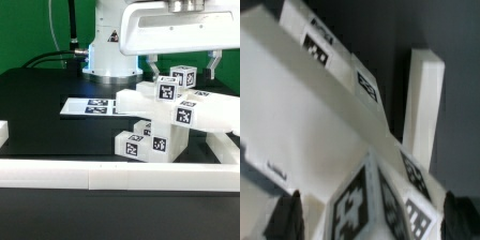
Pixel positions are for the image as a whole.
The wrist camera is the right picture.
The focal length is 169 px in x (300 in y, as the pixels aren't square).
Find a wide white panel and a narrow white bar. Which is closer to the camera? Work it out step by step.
Wide white panel: at (304, 118), depth ~ 8.0 cm
Narrow white bar: at (424, 102), depth ~ 16.1 cm
Comparison: 8.0 < 16.1
Answer: wide white panel
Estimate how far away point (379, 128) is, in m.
0.11
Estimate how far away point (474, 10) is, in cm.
17.6
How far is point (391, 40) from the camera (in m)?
0.18
